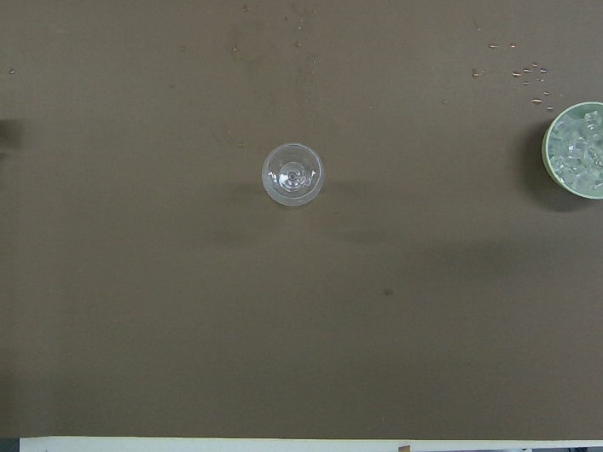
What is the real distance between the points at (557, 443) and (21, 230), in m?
0.812
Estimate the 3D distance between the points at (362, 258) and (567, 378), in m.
0.328
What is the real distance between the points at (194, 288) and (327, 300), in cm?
19.0
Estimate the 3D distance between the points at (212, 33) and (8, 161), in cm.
35.1
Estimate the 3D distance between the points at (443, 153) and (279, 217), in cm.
25.7
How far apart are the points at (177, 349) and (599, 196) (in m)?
0.633
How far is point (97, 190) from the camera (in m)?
0.849
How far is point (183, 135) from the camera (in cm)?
86.1
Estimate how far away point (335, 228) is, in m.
0.843
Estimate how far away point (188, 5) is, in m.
0.882
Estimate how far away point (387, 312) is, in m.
0.831
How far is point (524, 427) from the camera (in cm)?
81.4
